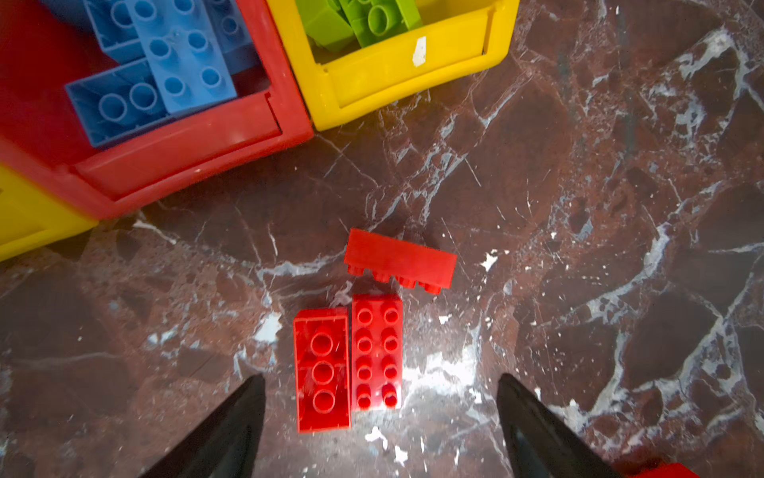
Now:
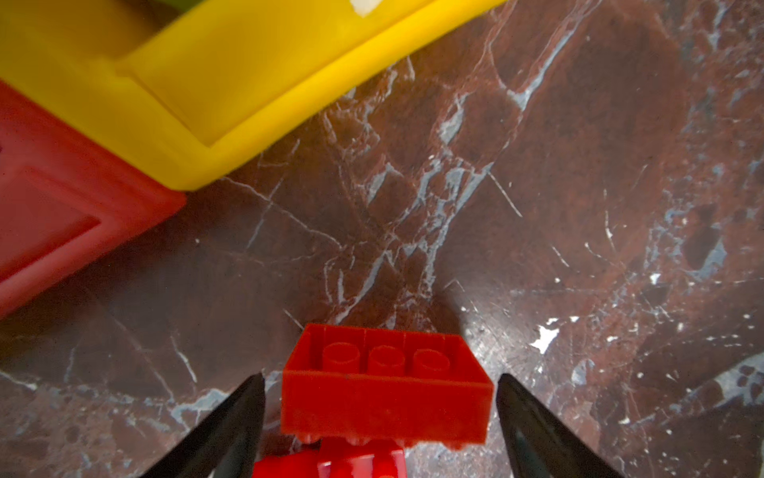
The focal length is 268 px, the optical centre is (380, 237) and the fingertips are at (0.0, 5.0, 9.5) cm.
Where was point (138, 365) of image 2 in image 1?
[243, 238]
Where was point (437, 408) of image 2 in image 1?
[428, 264]
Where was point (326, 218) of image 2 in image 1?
[372, 168]
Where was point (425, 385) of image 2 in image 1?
[423, 249]
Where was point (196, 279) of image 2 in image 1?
[290, 191]
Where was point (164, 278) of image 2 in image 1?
[271, 188]
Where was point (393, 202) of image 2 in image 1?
[411, 165]
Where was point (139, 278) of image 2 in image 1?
[256, 185]
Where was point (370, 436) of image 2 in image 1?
[390, 272]
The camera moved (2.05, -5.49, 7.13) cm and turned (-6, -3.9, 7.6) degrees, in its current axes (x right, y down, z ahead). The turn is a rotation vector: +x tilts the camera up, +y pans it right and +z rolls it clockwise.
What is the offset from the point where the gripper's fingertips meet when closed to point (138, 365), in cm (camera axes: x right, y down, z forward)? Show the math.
Same point in image 1: (243, 238)
Lens distortion: small
Without the rotation = (243, 238) rotated by (6, 3.9, -7.6) degrees = (264, 227)
Disparity in y = 227 − 365 = -138 px
Pixels from centre = 227 − 237 = -10 px
Depth = (focal length × move down − pixels from centre × move ahead) ÷ disparity = (268 × (-5.49) − (-10) × 7.13) ÷ (-138) = (-1471.32 − (-71.3)) ÷ (-138) = -1400.02 ÷ (-138) = 10.1 cm
Right of the camera ≈ -9.2 cm
Down from the camera ≈ 4.6 cm
Offset = (right, down, depth) − fingertips = (-9.2, 4.6, 10.1) − (0.0, 5.0, 9.5) = (-9.2, -0.4, 0.6) cm
Is that point where the fingertips would close? no
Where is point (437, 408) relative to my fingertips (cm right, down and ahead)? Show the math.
Same point in image 1: (428, 264)
Lens distortion: small
Without the rotation = (428, 264) rotated by (6, 3.9, -7.6) degrees = (448, 228)
Disparity in y = 228 − 408 = -180 px
Pixels from centre = 228 − 237 = -9 px
Depth = (focal length × move down − pixels from centre × move ahead) ÷ disparity = (268 × (-5.49) − (-9) × 7.13) ÷ (-180) = (-1471.32 − (-64.17)) ÷ (-180) = -1407.15 ÷ (-180) = 7.8 cm
Right of the camera ≈ 1.7 cm
Down from the camera ≈ 4.7 cm
Offset = (right, down, depth) − fingertips = (1.7, 4.7, 7.8) − (0.0, 5.0, 9.5) = (1.7, -0.3, -1.7) cm
Is that point where the fingertips would close? maybe
